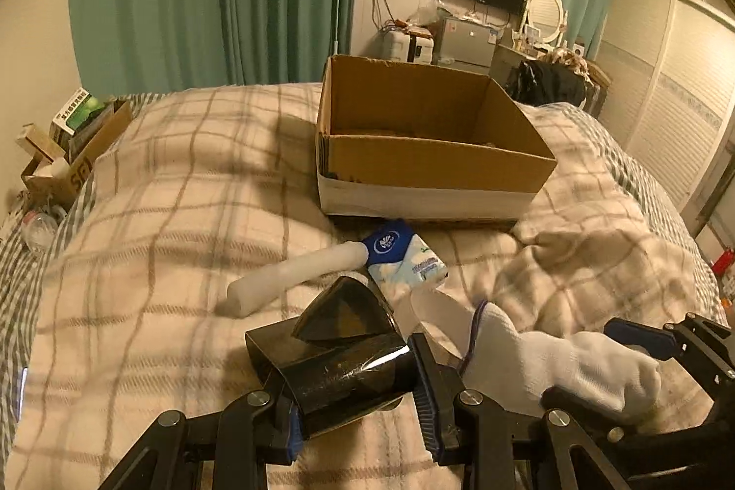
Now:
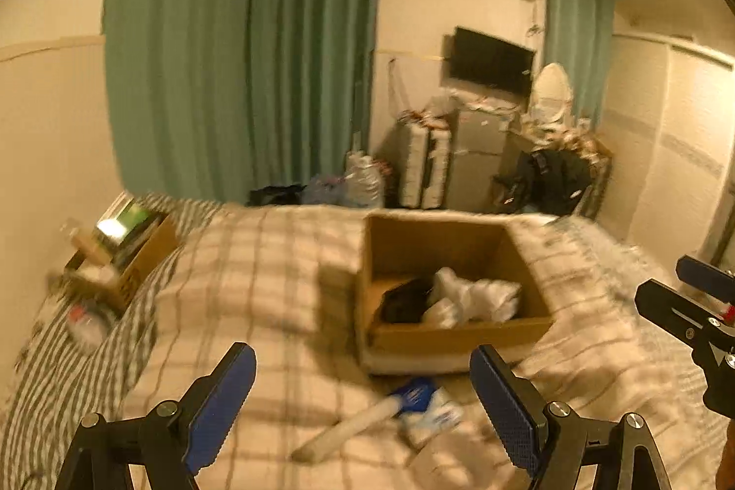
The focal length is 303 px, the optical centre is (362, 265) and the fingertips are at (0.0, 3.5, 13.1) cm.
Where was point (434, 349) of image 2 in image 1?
[410, 179]
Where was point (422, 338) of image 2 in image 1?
[392, 155]
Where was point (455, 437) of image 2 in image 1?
[441, 299]
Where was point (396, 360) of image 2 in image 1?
[362, 194]
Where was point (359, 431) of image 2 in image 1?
[310, 277]
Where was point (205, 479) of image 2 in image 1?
[106, 348]
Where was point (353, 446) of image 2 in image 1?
[301, 296]
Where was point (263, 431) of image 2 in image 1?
[183, 277]
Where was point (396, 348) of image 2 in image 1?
[359, 172]
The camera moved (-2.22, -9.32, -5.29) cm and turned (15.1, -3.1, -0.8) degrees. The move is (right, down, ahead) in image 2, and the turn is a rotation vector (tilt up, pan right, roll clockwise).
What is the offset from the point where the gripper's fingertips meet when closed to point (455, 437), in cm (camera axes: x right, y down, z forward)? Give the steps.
Match in image 1: (441, 299)
Lens distortion: too large to triangulate
Depth ≈ 27.6 cm
Right of the camera ≈ 10.0 cm
Down from the camera ≈ 18.5 cm
From the fingertips = (right, down, depth) − fingertips = (10.0, 18.5, 27.6) − (0.0, 3.5, 13.1) = (10.0, 15.0, 14.5) cm
Would the fingertips close on that exact spot? no
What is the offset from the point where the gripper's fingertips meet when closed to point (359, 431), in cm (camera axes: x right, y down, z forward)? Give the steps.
Match in image 1: (310, 277)
Lens distortion: too large to triangulate
Depth ≈ 25.1 cm
Right of the camera ≈ -0.2 cm
Down from the camera ≈ 15.4 cm
From the fingertips = (right, down, depth) − fingertips = (-0.2, 15.4, 25.1) − (0.0, 3.5, 13.1) = (-0.2, 11.9, 12.0) cm
Would the fingertips close on that exact spot? no
